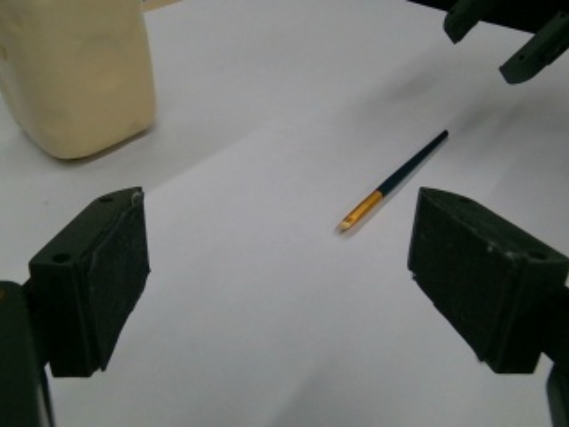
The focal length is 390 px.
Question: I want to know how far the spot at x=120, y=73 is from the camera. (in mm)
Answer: 230

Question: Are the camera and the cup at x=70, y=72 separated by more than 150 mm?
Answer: yes

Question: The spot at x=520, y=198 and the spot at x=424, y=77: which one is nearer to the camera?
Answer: spot at x=520, y=198

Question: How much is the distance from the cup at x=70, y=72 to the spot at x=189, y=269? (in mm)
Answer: 128

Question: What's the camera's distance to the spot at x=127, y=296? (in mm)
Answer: 89

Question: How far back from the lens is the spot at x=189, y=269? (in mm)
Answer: 199

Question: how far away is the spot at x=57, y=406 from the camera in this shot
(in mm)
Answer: 146

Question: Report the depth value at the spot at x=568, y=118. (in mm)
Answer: 357

